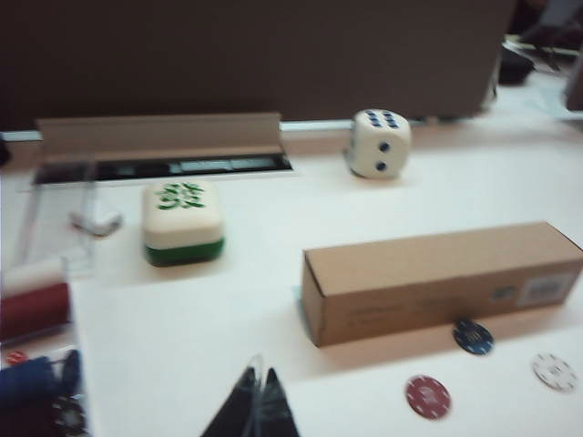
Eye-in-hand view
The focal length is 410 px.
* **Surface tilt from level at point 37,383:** 20°
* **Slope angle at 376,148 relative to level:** 87°
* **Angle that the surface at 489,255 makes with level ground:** 0°
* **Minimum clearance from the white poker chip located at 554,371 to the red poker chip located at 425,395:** 9.5 cm
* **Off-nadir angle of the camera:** 53°
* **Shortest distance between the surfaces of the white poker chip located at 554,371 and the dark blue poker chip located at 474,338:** 3.6 cm
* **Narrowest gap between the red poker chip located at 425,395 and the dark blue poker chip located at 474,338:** 5.4 cm
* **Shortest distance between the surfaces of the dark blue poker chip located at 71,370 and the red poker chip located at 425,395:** 26.7 cm
